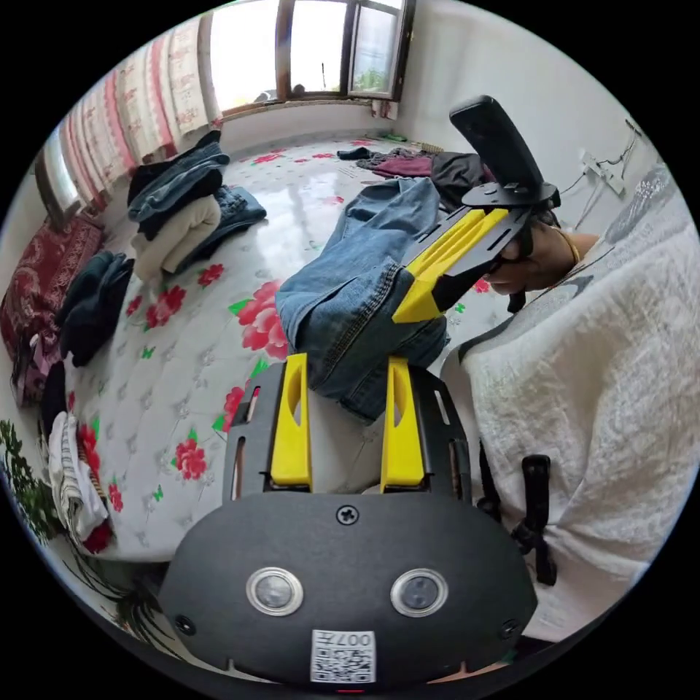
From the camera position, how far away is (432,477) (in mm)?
60

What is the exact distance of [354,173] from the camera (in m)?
0.71

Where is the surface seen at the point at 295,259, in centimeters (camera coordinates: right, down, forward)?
(-13.6, -23.3, 45.1)

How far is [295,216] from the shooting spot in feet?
1.75

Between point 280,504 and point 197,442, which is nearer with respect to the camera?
point 280,504

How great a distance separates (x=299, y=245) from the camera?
1.556ft

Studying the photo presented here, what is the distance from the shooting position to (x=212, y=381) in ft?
1.07

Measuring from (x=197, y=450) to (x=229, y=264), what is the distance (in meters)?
0.44

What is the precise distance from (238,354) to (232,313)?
0.337 ft

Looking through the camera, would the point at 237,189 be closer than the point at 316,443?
No

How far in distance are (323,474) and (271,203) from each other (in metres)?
0.81

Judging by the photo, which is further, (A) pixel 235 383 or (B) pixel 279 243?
(B) pixel 279 243

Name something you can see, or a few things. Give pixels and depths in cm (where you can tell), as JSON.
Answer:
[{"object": "blue jeans", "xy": [364, 248]}, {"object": "bed", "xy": [183, 351], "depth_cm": 34.8}]

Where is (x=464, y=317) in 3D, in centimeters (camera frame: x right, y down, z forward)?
(24.6, -8.5, 40.6)

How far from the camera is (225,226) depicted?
46.6cm

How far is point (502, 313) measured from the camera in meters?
0.42

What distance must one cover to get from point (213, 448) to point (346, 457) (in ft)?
0.75

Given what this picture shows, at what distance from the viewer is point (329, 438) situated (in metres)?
0.30
